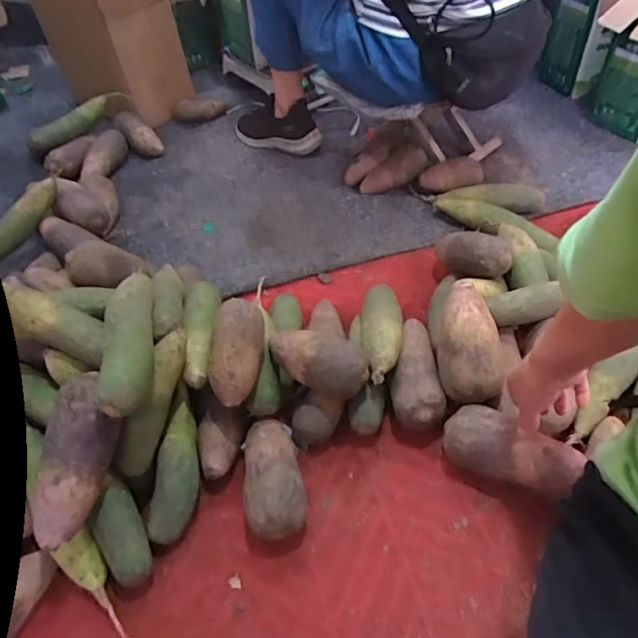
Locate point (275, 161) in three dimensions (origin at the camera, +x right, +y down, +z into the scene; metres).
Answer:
(-0.101, -0.365, 1.188)

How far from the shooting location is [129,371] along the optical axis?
0.565m

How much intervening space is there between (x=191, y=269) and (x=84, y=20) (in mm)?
796

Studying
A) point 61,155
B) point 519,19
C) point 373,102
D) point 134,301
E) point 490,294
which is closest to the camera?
point 134,301

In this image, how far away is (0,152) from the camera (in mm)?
1296

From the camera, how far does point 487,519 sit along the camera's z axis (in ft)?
2.057

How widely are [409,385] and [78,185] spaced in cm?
76.3

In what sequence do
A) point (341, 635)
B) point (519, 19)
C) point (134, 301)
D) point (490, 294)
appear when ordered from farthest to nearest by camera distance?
point (519, 19) → point (490, 294) → point (134, 301) → point (341, 635)

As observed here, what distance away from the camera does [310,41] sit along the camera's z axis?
978 millimetres

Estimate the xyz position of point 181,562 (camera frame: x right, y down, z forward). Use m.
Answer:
(-0.166, 0.293, 0.618)

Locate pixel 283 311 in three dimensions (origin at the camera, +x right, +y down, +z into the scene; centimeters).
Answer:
(-5.6, -1.1, 79.6)

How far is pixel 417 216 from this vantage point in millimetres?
1022

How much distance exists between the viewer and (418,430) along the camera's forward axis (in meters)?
0.679

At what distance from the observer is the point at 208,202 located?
1.138 metres

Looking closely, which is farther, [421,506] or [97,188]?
[97,188]

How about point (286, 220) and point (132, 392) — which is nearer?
point (132, 392)

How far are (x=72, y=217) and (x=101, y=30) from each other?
534 millimetres

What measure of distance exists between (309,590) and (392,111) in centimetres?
80.5

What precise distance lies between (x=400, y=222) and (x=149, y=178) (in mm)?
612

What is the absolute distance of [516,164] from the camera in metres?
1.115

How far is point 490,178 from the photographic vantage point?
3.490 feet

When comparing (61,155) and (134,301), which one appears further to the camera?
(61,155)

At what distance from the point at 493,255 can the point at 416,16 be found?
397mm
